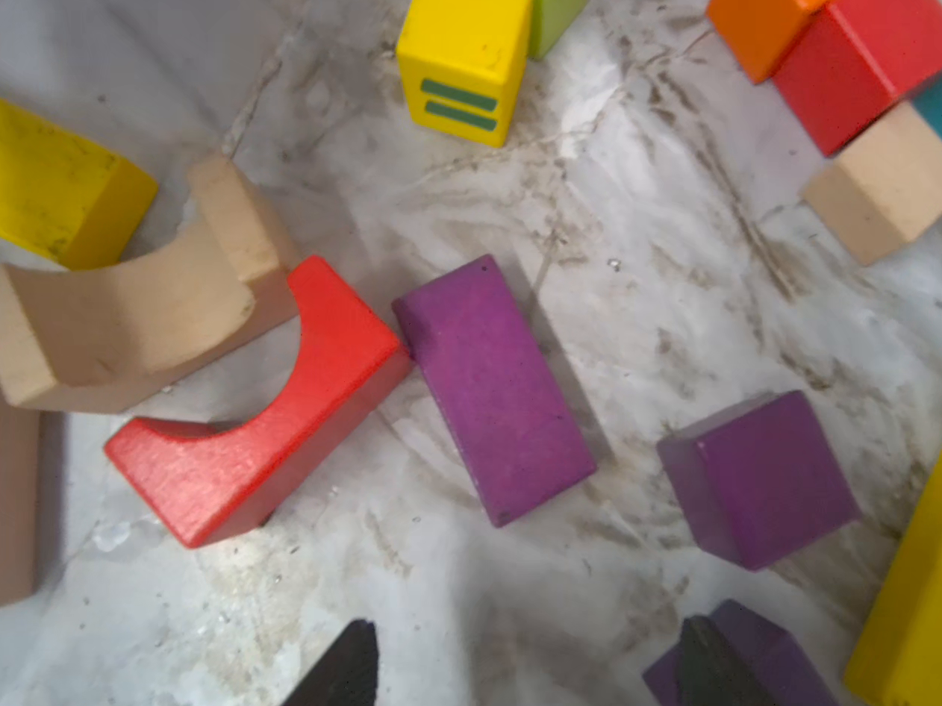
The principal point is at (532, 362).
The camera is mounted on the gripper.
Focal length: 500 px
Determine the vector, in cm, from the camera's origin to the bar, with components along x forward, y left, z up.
12.5, 0.8, -0.7
